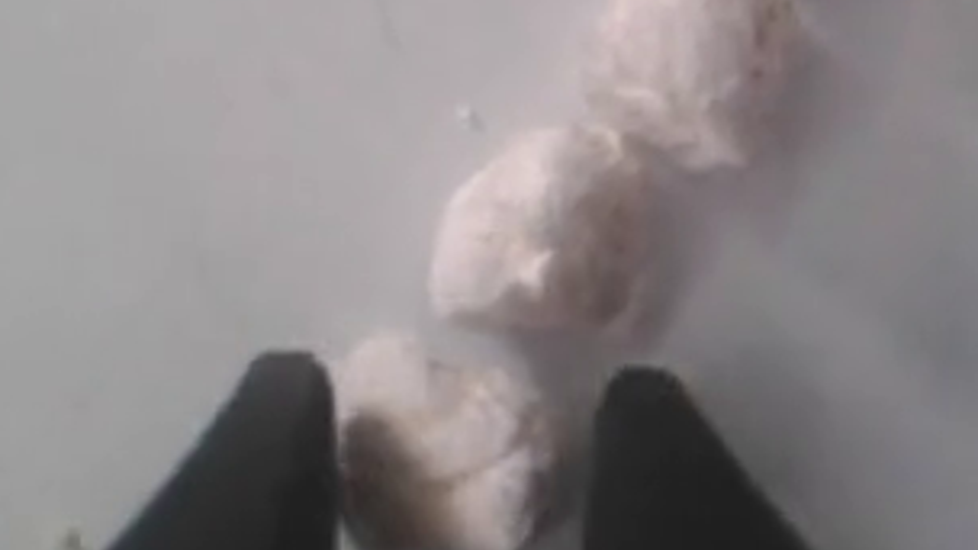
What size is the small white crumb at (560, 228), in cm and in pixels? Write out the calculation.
Actual size ≈ 1.7 cm
Edges: (439, 228), (651, 228)
Apparent size = 651 − 439 = 212 px
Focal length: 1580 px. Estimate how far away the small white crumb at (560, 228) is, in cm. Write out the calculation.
Distance = focal length × actual size ÷ apparent size = 1580 × 1.7 ÷ 212 = 12.7 cm
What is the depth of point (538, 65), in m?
0.13
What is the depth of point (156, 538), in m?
0.09
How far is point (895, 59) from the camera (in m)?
0.13
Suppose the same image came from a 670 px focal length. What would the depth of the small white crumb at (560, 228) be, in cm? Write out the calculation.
Distance = focal length × actual size ÷ apparent size = 670 × 1.7 ÷ 212 = 5.4 cm
